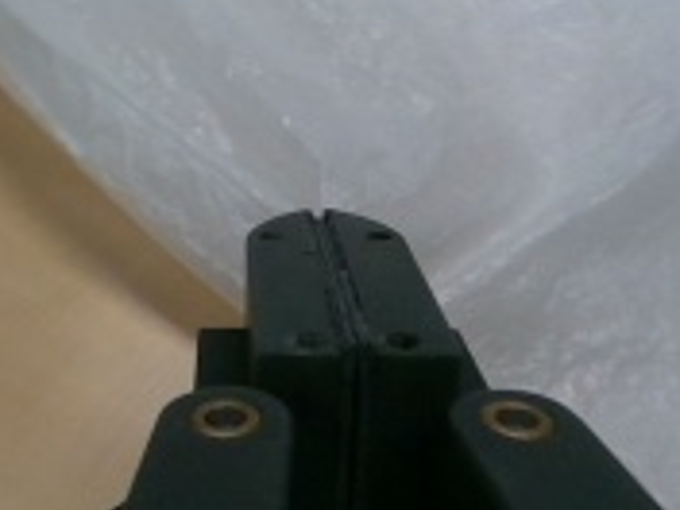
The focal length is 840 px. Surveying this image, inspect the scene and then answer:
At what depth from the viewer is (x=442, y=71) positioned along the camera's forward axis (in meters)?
0.159

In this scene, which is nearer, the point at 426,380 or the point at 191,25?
the point at 426,380

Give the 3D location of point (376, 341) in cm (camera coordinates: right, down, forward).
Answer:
(0.3, 0.8, 7.8)

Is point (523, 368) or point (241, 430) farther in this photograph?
point (523, 368)

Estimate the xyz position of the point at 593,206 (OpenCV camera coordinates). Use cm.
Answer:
(4.1, -0.8, 14.4)

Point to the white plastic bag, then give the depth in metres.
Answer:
[623, 63], 0.160 metres

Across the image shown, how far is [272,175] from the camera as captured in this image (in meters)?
0.138

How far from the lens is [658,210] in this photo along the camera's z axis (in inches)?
5.64

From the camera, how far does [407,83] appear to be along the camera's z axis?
15.7cm

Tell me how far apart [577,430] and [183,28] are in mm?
118

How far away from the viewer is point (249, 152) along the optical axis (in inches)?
5.58

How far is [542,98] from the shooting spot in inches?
6.14

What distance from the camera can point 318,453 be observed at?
0.259ft

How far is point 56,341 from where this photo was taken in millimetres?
131

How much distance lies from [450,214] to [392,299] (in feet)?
0.181

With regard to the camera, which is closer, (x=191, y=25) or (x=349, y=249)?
(x=349, y=249)

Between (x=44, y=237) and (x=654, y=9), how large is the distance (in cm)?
12.2

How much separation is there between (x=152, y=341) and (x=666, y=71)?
104 millimetres
